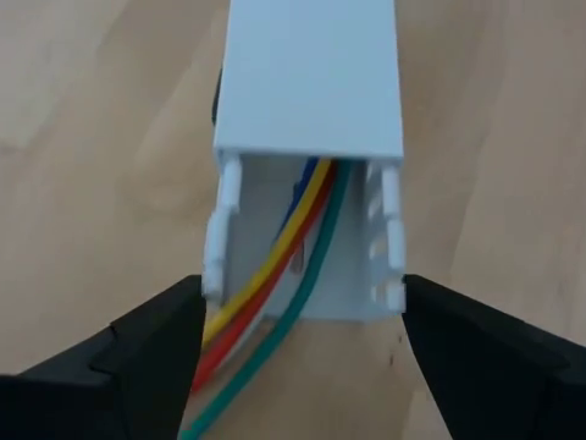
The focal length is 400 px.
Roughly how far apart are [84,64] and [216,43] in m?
0.059

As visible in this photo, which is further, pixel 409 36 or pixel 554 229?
pixel 409 36

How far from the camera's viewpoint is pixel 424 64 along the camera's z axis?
0.175 metres

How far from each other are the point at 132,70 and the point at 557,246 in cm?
18.5

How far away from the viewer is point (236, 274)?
0.447ft

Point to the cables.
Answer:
[300,298]

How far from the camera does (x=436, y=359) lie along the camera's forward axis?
0.091 meters

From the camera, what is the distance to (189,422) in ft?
0.409

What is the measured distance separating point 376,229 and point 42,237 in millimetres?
122

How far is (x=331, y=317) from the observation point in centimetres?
13.8

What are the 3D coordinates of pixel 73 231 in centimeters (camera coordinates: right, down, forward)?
(-8.3, 0.4, 14.5)

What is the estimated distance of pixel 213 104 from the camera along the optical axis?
164mm

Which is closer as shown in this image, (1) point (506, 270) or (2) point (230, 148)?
(2) point (230, 148)

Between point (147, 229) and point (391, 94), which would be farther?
point (147, 229)

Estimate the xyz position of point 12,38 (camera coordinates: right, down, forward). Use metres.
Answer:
(-0.128, -0.083, 0.173)

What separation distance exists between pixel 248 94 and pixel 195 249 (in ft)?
0.210

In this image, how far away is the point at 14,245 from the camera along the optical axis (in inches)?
5.59

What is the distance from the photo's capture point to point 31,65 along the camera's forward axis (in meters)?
0.169
